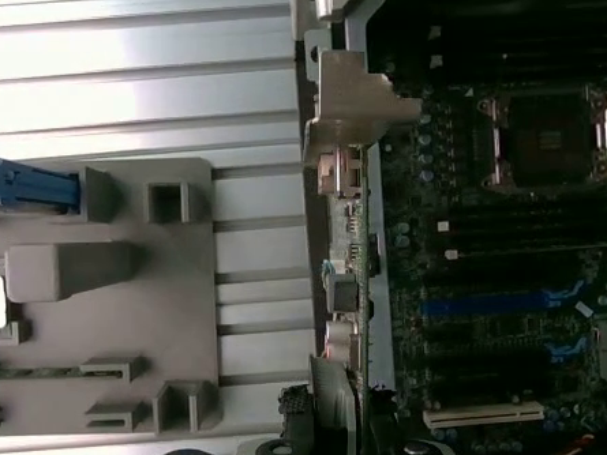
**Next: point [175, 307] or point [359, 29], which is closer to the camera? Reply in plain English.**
Looking at point [175, 307] and point [359, 29], what sits nearer the lens is point [359, 29].

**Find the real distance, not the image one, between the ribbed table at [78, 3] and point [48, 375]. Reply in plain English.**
Going straight from the ribbed table at [78, 3] to point [48, 375] covers 279 mm.

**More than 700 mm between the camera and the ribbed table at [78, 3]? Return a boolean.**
false

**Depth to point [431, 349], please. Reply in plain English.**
The distance between the lens and point [431, 349] is 393 mm.

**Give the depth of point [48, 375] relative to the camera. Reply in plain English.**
From the lens, point [48, 375] is about 386 mm away.

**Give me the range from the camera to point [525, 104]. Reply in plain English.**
Relative to the camera, point [525, 104] sits at a depth of 392 mm.

